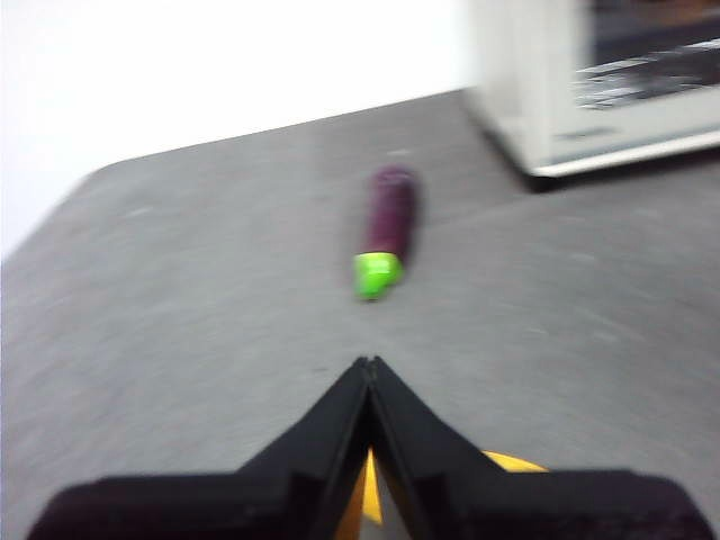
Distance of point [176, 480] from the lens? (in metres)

Its depth is about 0.057 metres.

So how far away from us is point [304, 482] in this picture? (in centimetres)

The camera is 6.3 centimetres from point [304, 482].

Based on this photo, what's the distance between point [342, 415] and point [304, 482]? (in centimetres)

I'd say 3.4 centimetres.

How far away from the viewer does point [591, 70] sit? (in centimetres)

36.9 centimetres or so.

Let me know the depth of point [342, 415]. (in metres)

Somewhere near 0.097 metres.

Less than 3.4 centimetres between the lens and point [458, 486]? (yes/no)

no

